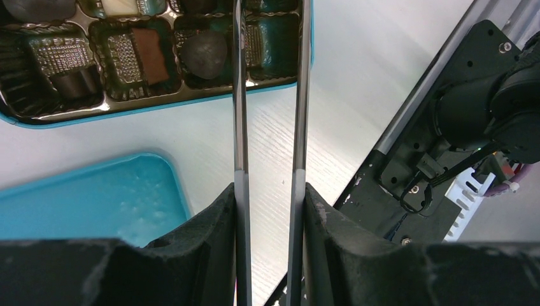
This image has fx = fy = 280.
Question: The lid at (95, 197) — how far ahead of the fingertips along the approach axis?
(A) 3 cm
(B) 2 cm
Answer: A

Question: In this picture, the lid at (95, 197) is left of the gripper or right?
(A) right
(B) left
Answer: B

